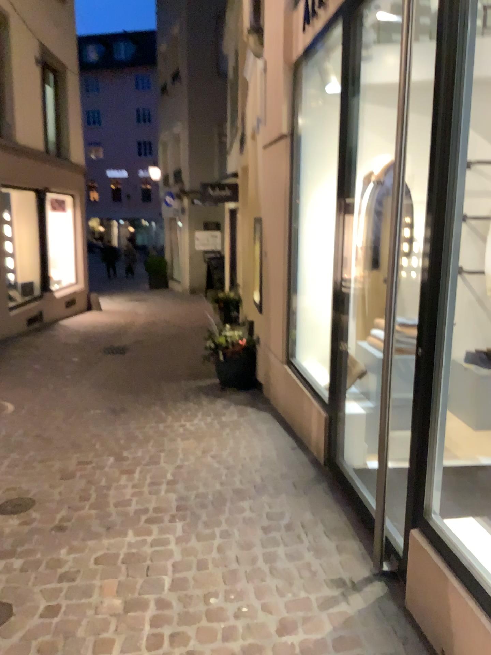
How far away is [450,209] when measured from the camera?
1761 mm

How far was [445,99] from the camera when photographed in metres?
1.71

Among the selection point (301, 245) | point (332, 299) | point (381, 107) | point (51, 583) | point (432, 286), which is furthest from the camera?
point (301, 245)

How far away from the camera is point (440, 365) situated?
6.05 feet

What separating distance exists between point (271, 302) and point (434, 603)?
2680mm

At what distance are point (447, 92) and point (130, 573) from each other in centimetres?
217

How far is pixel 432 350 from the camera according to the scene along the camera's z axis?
1854 mm

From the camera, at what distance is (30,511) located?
2875mm

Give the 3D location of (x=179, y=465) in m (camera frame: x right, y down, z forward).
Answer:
(-0.40, 0.90, 3.39)

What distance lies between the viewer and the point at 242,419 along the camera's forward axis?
428 cm

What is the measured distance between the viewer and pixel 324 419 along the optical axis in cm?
318

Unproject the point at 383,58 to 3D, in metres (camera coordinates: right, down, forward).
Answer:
(0.95, -1.79, 3.76)

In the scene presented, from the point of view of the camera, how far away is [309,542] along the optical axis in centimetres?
249

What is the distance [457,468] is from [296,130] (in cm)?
266

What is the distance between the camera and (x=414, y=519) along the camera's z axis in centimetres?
205

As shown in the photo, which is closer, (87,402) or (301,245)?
(301,245)

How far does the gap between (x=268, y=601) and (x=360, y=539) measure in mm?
621

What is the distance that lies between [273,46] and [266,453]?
2.78m

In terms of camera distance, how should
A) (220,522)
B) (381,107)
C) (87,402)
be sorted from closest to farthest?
(220,522), (381,107), (87,402)

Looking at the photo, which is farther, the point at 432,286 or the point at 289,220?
the point at 289,220

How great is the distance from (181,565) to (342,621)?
2.43 ft

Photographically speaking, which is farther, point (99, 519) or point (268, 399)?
point (268, 399)

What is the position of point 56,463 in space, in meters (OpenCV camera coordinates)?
(-1.21, 0.91, 3.51)
